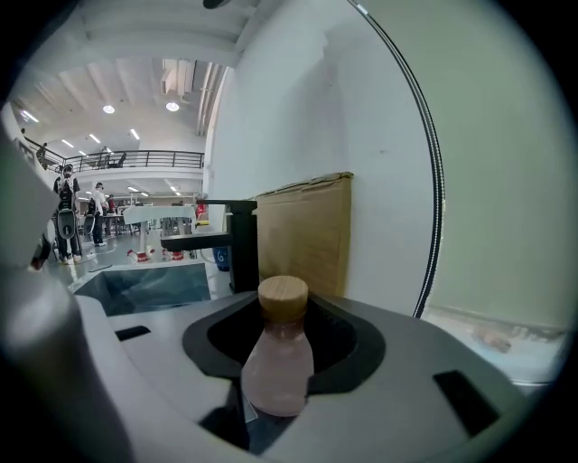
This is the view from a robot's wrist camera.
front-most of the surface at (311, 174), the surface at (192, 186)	The surface at (311, 174).
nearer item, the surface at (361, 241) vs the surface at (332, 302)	The surface at (332, 302).
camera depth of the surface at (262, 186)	41.0 cm.
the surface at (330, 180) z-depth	17.1 cm.
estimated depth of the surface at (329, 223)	17.7 cm.
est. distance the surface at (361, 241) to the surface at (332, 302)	10.5 cm.
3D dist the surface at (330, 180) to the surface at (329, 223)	5.8 cm.
